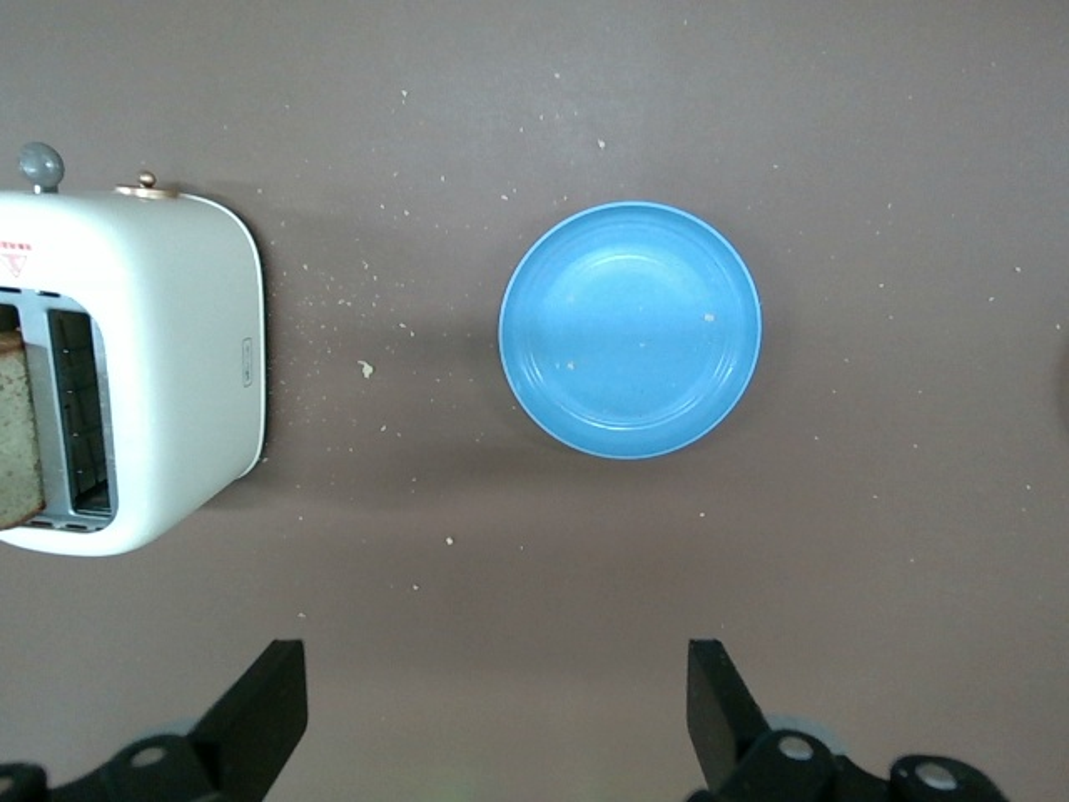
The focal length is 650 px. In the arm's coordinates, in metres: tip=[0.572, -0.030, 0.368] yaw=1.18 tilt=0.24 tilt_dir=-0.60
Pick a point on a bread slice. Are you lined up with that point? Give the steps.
Bread slice: at (15, 425)
Where the gripper would land: (549, 338)
Offset right in the picture ≈ -0.307 m
Offset up in the picture ≈ -0.013 m
Picture right, in the arm's axes = (cos(yaw), sin(yaw)) = (cos(1.18), sin(1.18)) = (0.381, 0.925)
Picture up, in the arm's axes = (-sin(yaw), cos(yaw)) = (-0.925, 0.381)
Move = offset right × picture right + offset up × picture up = -0.307 × (0.381, 0.925) + (-0.013) × (-0.925, 0.381) = (-0.105, -0.289) m
Goal = tip + move = (0.572, -0.030) + (-0.105, -0.289) = (0.467, -0.319) m
Length of the move = √((-0.105)² + (-0.289)²) = 0.307 m
Lined up (within 0.02 m)? 0.307 ≥ 0.02, so no
